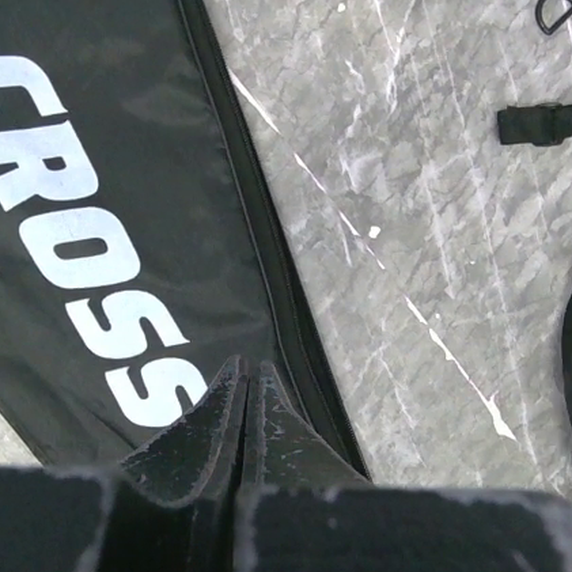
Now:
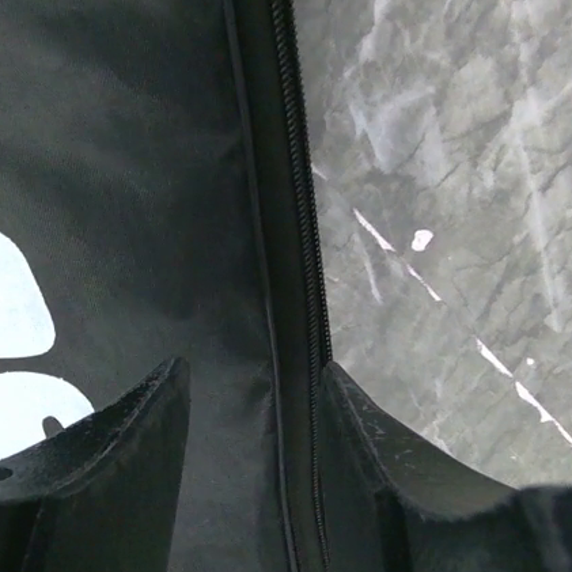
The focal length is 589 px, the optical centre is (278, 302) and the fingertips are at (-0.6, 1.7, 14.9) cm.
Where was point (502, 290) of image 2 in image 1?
[419, 267]
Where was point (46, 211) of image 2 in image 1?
[133, 197]
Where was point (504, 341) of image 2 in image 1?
[421, 300]
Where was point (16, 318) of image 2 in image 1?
[119, 257]
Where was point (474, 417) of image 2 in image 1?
[405, 349]
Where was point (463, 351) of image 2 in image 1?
[397, 302]
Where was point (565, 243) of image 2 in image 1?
[454, 245]
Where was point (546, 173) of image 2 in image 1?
[441, 204]
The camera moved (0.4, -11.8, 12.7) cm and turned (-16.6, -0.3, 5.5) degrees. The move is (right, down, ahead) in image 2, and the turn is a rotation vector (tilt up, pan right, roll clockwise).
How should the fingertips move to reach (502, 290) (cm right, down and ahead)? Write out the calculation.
In image 1: (419, 267)
Lens distortion: small
With the camera's turn undone = (419, 267) rotated by (16.6, 0.3, -5.5) degrees = (419, 73)
Shift in y = 73 - 290 = -217 px
Pixels from centre = 73 - 302 = -229 px
Depth = (focal length * move down - pixels from centre * move ahead) / shift = (589 * (-11.8) - (-229) * 12.7) / (-217) = (-6950.2 - (-2908.3)) / (-217) = -4041.9 / (-217) = 18.6 cm
Right of the camera = (x - centre x) * depth / focal length = (502 - 278) * 18.6 / 589 = 7.1 cm
Down from the camera = (y - centre y) * depth / focal length = (290 - 302) * 18.6 / 589 = -0.4 cm
From the fingertips = (right, down, depth) - fingertips = (7.1, -0.4, 18.6) - (-0.6, 1.7, 14.9) = (7.7, -2.1, 3.7) cm
Between the fingers? no
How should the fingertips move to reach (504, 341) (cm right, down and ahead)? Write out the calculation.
In image 1: (421, 300)
Lens distortion: small
With the camera's turn undone = (421, 300) rotated by (16.6, 0.3, -5.5) degrees = (422, 109)
Shift in y = 109 - 341 = -232 px
Pixels from centre = 109 - 302 = -193 px
Depth = (focal length * move down - pixels from centre * move ahead) / shift = (589 * (-11.8) - (-193) * 12.7) / (-232) = (-6950.2 - (-2451.1)) / (-232) = -4499.1 / (-232) = 19.4 cm
Right of the camera = (x - centre x) * depth / focal length = (504 - 278) * 19.4 / 589 = 7.4 cm
Down from the camera = (y - centre y) * depth / focal length = (341 - 302) * 19.4 / 589 = 1.3 cm
From the fingertips = (right, down, depth) - fingertips = (7.4, 1.3, 19.4) - (-0.6, 1.7, 14.9) = (8.0, -0.4, 4.5) cm
Between the fingers? no
